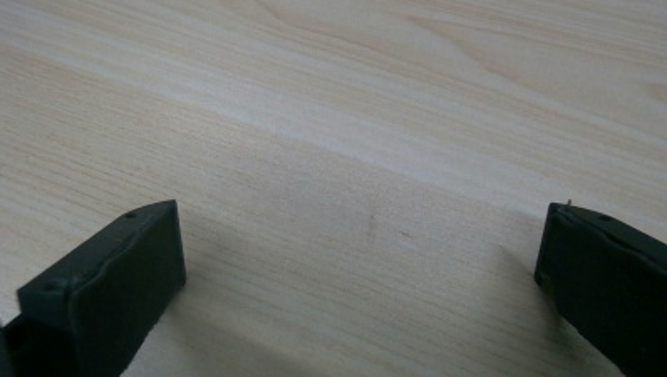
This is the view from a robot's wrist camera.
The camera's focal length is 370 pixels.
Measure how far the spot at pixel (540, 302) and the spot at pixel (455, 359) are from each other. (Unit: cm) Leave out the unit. 2.8
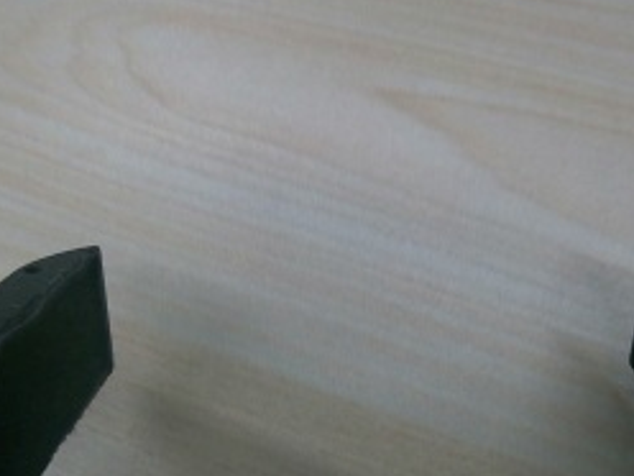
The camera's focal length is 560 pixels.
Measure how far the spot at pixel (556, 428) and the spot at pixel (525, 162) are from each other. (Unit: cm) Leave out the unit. 5.6
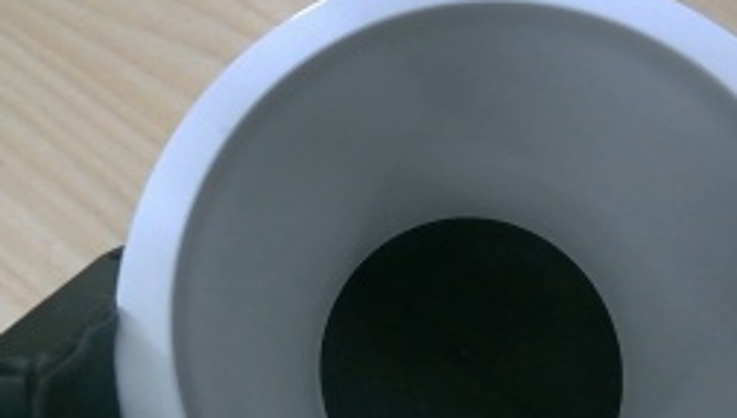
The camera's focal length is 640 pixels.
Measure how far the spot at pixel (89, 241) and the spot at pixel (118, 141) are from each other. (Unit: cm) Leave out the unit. 3.1
